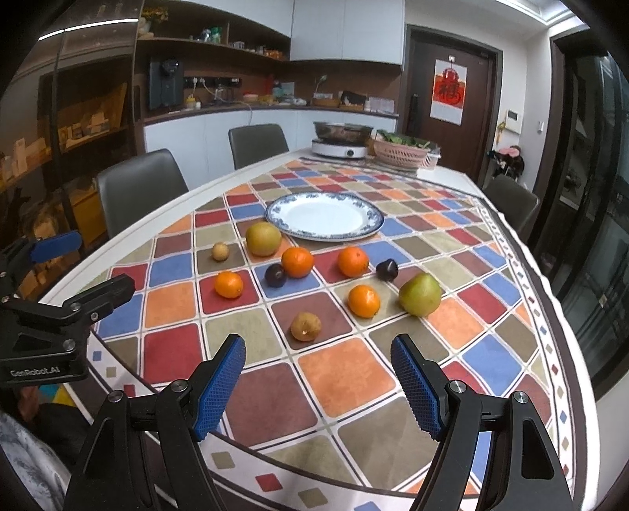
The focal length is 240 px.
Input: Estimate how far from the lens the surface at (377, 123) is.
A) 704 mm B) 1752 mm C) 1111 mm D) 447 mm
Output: B)
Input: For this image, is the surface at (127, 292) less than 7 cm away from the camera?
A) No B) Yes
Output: A)
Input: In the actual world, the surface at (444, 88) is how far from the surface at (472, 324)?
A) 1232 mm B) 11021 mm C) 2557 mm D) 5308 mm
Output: C)
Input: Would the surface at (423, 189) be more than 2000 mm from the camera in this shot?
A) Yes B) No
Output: B)
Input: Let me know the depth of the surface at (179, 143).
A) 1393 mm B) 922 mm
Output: B)
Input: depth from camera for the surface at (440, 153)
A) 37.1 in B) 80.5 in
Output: B)
